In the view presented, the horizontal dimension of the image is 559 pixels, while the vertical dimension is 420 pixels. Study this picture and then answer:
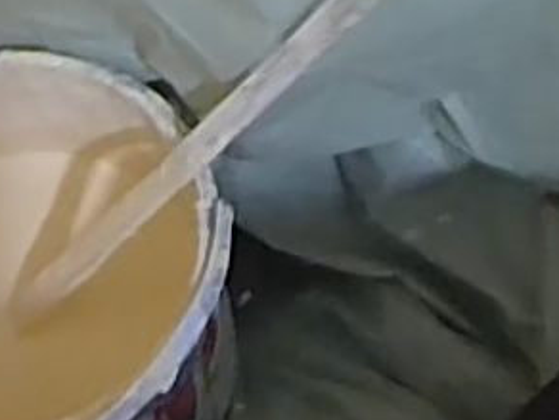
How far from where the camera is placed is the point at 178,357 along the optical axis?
479mm

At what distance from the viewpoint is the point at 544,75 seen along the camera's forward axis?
0.533 m

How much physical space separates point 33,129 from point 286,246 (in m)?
0.147

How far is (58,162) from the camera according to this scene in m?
0.624

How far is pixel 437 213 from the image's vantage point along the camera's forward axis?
0.617 m

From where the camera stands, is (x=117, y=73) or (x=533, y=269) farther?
(x=533, y=269)

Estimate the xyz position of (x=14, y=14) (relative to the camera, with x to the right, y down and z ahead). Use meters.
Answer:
(-0.113, -0.083, 0.524)

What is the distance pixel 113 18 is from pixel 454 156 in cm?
18.2

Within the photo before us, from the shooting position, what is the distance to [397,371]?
63.9cm

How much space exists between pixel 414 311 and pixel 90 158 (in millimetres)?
180

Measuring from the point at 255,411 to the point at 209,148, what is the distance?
6.62 inches

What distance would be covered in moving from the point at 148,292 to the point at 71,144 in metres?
0.083

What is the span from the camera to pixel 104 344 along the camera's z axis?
2.027 feet

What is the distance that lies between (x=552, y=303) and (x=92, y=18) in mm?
248

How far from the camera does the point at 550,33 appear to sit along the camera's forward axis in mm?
502

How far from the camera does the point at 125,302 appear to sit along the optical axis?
614mm

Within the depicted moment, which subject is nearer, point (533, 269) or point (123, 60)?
point (123, 60)

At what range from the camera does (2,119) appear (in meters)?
0.593

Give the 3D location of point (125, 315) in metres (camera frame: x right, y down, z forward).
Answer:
(-0.076, 0.052, 0.615)

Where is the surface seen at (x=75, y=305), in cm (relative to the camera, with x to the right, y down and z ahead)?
(-9.9, 4.6, 60.3)
